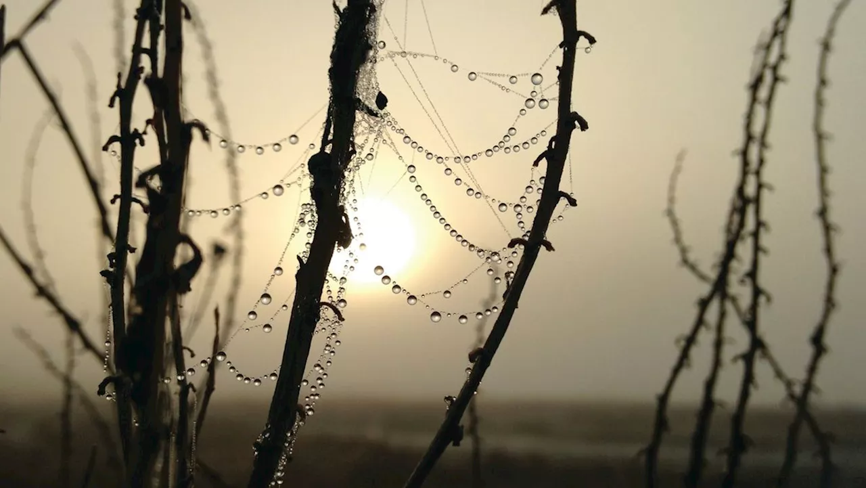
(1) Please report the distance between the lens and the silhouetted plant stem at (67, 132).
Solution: 13.3 in.
